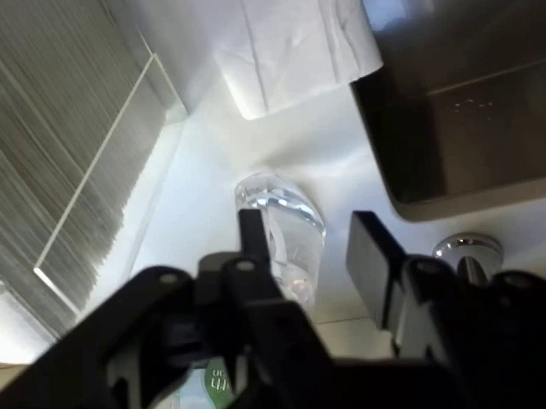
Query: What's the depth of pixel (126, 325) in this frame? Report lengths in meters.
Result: ~0.100 m.
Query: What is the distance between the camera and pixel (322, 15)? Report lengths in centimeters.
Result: ~27.8 cm.
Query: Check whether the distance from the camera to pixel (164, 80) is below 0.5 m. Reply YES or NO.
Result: YES.
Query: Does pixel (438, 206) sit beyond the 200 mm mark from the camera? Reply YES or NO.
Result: YES.
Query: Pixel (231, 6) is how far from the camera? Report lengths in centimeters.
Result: ~27.8 cm.
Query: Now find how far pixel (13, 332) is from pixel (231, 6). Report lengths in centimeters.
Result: ~19.6 cm.
